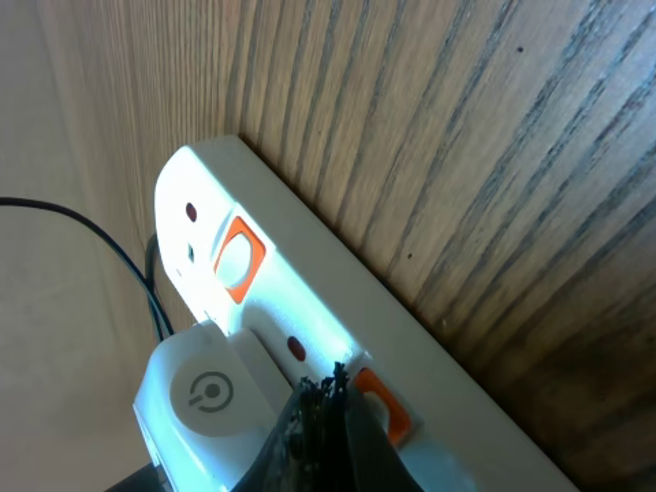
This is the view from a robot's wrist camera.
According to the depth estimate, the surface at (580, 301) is 7.6cm from the camera.
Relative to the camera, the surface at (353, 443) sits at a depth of 6.5cm.
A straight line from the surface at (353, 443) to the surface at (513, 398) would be 4.7cm long.
